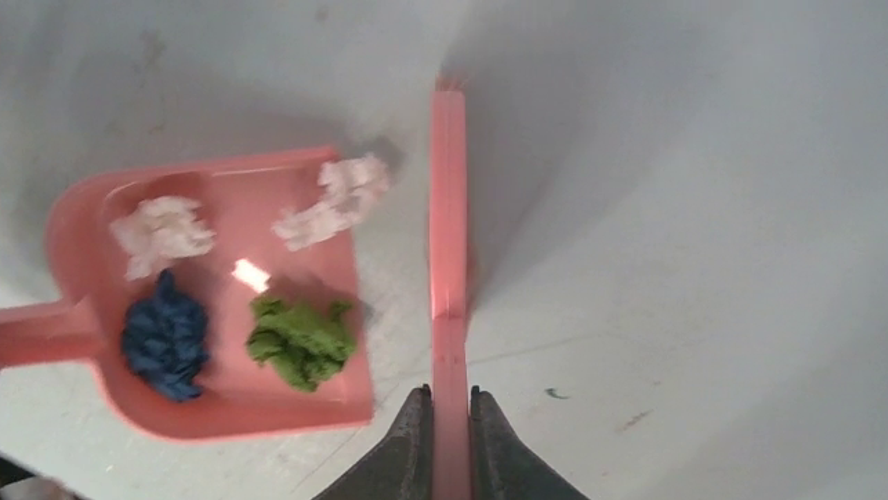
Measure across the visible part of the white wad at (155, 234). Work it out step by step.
True span ~ 3.8 cm
Opposite edges: (121, 249), (198, 217)
Span in the image = sqrt((198 - 121)**2 + (249 - 217)**2) = 83 px
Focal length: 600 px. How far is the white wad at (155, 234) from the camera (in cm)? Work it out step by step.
Depth = focal length * true span / span in the image = 600 * 3.8 / 83 = 27.5 cm
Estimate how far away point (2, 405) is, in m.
0.330
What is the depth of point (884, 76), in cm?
23.4
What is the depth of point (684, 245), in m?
0.272
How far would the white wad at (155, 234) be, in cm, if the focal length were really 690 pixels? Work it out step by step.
Depth = focal length * true span / span in the image = 690 * 3.8 / 83 = 31.6 cm
